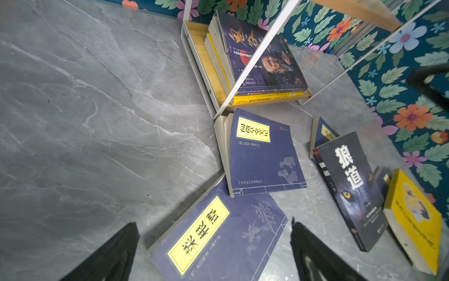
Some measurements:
If this photo were rotated 180 degrees, which side would the dark book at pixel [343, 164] be on, right or left? Left.
After a horizontal flip of this photo, the dark book would be on which side of the gripper: left or right? Left.
